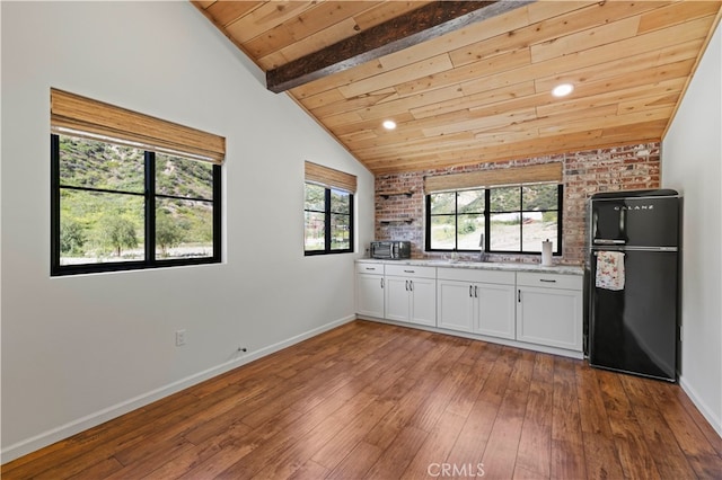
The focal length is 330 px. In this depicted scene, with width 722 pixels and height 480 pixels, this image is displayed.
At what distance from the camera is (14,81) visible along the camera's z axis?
1.83m

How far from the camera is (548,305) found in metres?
3.43

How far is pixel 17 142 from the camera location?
6.06ft

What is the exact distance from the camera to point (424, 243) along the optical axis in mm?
4941

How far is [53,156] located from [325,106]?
2.50 m

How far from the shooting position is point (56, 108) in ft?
6.58

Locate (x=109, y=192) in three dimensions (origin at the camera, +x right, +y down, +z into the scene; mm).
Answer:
(-1793, -342, 2346)

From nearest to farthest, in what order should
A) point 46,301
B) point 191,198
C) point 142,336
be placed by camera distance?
point 46,301
point 142,336
point 191,198

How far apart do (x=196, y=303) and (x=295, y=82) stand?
7.30ft

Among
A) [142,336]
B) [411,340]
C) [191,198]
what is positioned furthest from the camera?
[411,340]

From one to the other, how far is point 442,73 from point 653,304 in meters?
2.73

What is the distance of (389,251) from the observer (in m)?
4.71

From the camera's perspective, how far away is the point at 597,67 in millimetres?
2650

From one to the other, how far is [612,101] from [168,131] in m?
3.85

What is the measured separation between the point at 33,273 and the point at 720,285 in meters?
4.21

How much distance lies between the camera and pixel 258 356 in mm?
3297

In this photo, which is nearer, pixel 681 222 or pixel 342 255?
pixel 681 222

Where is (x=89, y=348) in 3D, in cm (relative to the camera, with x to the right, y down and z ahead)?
(-178, 71, 216)

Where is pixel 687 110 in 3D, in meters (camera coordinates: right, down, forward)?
(2.63, -1.04, 2.65)

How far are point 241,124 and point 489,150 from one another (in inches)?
113

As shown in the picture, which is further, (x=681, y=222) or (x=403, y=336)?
(x=403, y=336)

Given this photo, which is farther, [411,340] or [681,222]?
[411,340]

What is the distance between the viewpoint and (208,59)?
9.40 ft
